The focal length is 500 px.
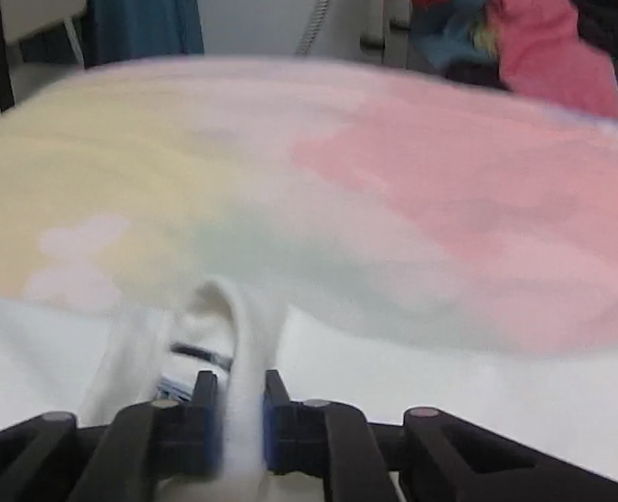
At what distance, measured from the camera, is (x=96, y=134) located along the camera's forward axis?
1.241ft

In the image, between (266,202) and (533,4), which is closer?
(266,202)

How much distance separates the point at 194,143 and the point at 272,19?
4.679 ft

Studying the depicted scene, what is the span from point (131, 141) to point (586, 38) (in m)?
1.214

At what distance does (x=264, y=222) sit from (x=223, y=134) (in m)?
0.110

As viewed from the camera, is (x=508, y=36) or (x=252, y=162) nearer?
(x=252, y=162)

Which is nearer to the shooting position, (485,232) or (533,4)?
(485,232)

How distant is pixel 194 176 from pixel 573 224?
27.7 centimetres

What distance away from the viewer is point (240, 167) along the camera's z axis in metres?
0.358

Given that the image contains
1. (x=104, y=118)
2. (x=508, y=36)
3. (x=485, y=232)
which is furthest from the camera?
(x=508, y=36)

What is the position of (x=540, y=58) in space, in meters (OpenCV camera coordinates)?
(0.579, -0.466, 1.061)

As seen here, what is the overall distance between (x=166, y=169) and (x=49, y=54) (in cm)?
172.0

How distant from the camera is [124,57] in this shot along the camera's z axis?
65.54 inches

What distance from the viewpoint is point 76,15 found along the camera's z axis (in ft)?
3.830

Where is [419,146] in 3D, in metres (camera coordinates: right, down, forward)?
(0.090, -0.084, 0.388)

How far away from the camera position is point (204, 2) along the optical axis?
1618 millimetres

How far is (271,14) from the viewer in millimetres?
1595

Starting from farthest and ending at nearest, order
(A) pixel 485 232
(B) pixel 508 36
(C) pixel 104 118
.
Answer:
(B) pixel 508 36, (C) pixel 104 118, (A) pixel 485 232

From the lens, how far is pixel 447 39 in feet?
4.086

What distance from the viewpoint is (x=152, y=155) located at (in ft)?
1.180

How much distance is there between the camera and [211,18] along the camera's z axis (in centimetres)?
165.4

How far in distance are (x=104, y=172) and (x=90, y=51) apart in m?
1.224

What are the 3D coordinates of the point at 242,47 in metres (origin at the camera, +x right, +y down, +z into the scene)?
(-0.223, -0.744, 1.697)
